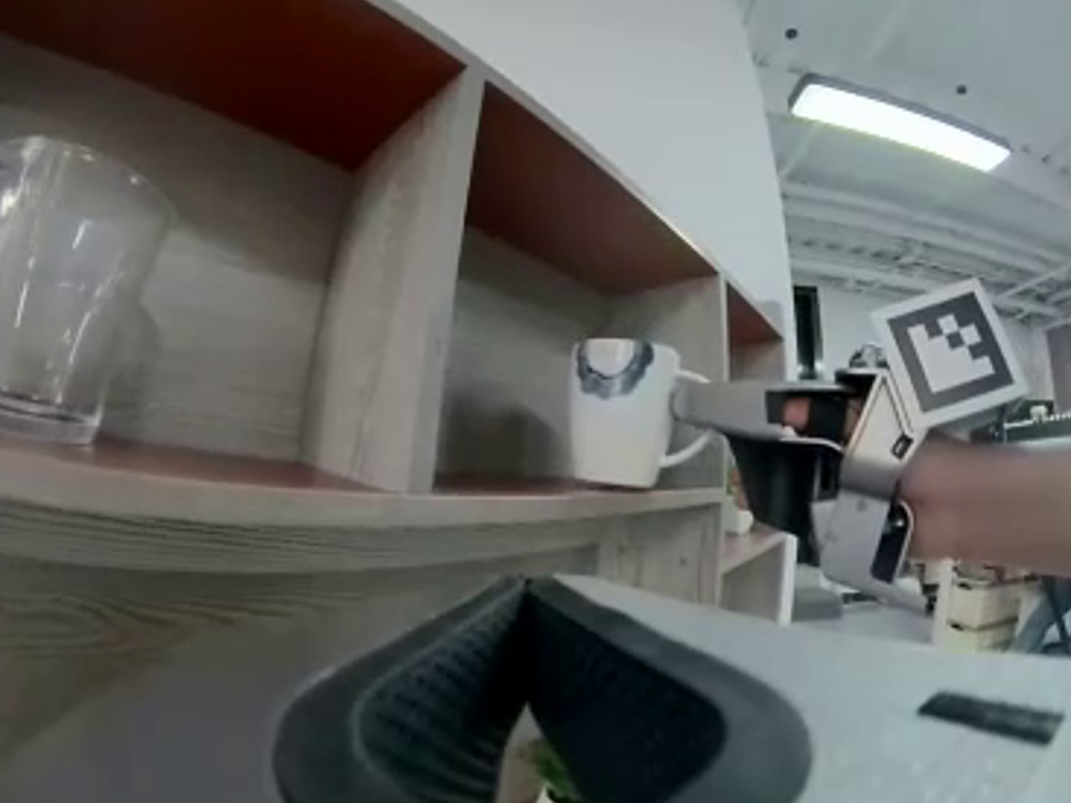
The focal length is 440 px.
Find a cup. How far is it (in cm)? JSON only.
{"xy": [623, 381], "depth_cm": 27.7}
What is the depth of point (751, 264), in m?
0.752
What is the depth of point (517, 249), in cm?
40.1
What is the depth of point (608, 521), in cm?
43.6
